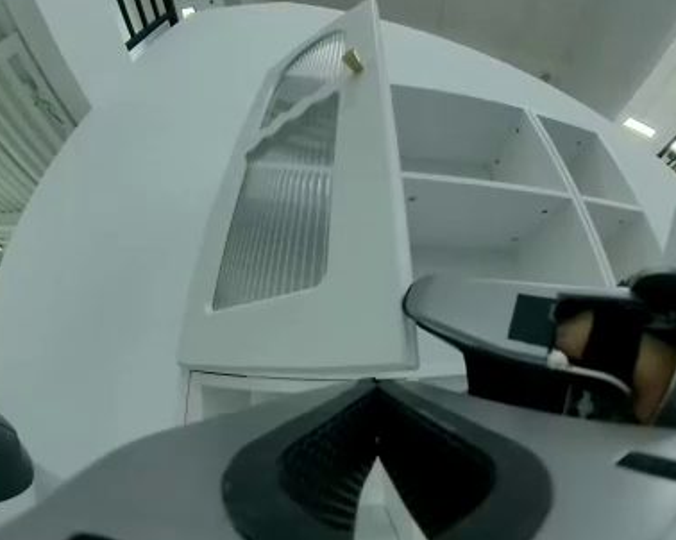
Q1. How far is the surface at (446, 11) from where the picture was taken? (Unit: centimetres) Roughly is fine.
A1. 252 centimetres

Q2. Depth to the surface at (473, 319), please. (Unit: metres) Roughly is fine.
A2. 0.11 metres

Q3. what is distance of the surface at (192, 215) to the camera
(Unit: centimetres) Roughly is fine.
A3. 70 centimetres

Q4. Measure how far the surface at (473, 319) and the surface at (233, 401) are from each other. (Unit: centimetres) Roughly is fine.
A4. 43 centimetres

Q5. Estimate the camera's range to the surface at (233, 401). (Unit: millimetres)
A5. 418 millimetres

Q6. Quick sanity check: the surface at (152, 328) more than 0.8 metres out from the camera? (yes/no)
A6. No

